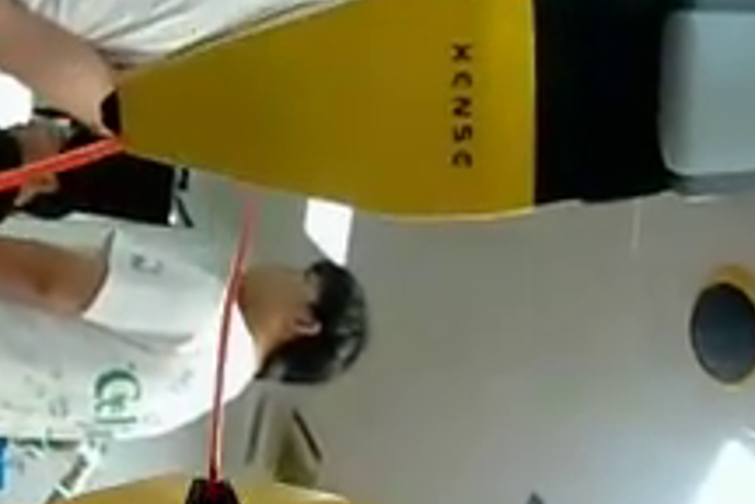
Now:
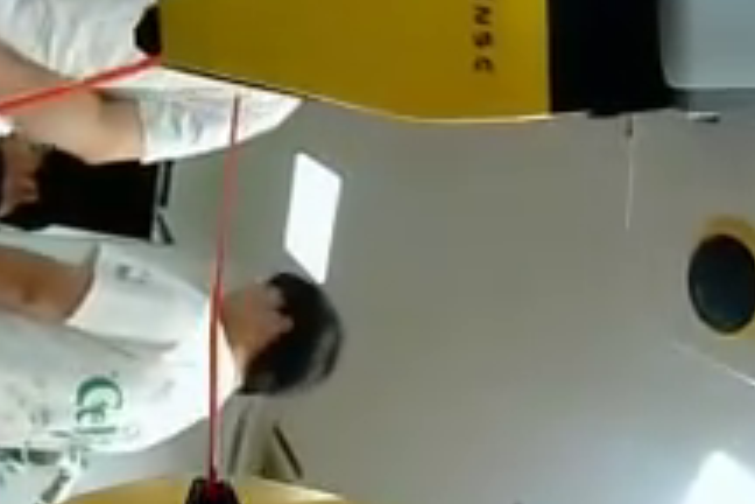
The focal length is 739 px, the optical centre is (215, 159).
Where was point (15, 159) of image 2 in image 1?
[33, 149]
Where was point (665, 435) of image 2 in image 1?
[681, 431]
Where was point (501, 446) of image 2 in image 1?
[519, 432]
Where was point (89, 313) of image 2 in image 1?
[104, 306]
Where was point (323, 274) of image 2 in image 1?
[344, 257]
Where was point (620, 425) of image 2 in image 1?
[637, 413]
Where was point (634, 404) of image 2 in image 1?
[651, 392]
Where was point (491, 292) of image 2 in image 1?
[509, 277]
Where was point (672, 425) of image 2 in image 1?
[688, 422]
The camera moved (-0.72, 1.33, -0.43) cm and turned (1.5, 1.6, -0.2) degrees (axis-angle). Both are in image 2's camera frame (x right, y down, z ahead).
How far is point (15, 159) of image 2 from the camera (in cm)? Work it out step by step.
Match in image 1: (33, 149)
Lens distortion: small
Corrected for the turn = (33, 149) rotated by (-1.5, -1.6, 0.2) degrees = (11, 168)
Shift in y = 168 - 159 = 9 px, too small to triangulate
Depth by eye ≈ 146.2 cm
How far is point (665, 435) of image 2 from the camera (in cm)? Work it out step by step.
Match in image 1: (681, 431)
Lens distortion: too large to triangulate
Depth by eye ≈ 158.9 cm
